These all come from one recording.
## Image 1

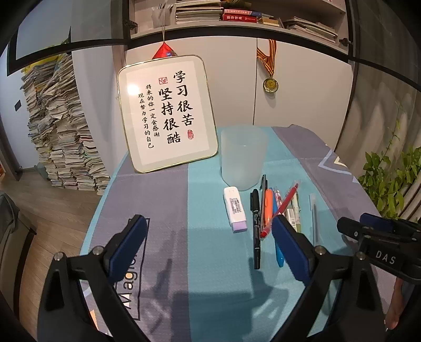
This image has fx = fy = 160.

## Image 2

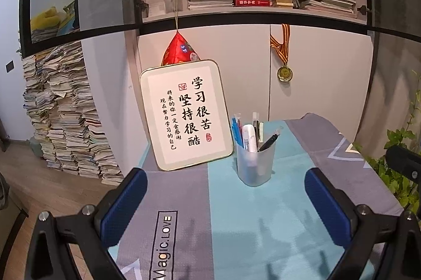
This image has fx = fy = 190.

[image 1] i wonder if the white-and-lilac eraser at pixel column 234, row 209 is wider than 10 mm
Yes.
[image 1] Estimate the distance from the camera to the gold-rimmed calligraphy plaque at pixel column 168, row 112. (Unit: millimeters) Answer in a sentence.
The gold-rimmed calligraphy plaque at pixel column 168, row 112 has a depth from the camera of 311 mm.
